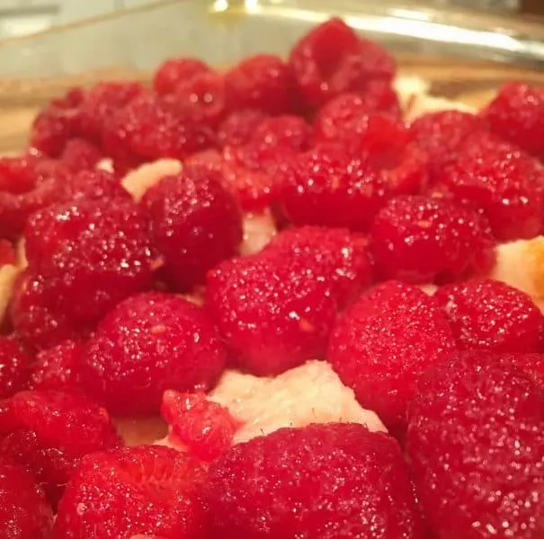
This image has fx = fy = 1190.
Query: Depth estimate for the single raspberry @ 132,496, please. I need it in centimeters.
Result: 15.3 cm.
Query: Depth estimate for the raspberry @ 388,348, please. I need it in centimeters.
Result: 17.2 cm.
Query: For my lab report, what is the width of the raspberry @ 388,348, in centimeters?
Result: 1.9 cm.
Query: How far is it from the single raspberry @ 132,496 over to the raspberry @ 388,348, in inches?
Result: 1.7 in.
